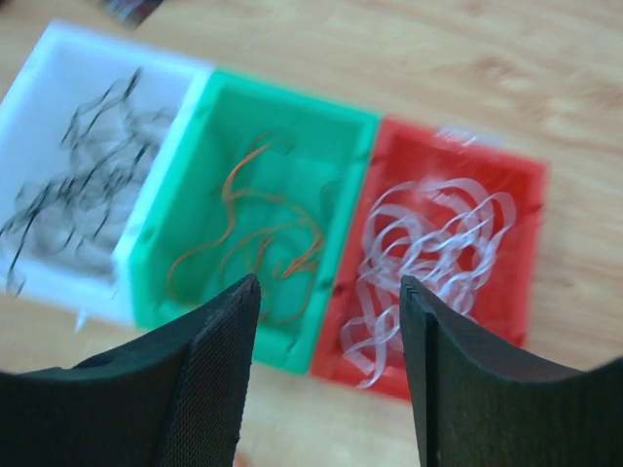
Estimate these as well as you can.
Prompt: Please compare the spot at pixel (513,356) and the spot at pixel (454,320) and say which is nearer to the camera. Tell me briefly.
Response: Looks like the spot at pixel (513,356).

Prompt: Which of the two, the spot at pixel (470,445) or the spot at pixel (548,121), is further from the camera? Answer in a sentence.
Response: I think the spot at pixel (548,121).

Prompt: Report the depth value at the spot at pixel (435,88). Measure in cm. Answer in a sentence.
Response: Its depth is about 37.9 cm.

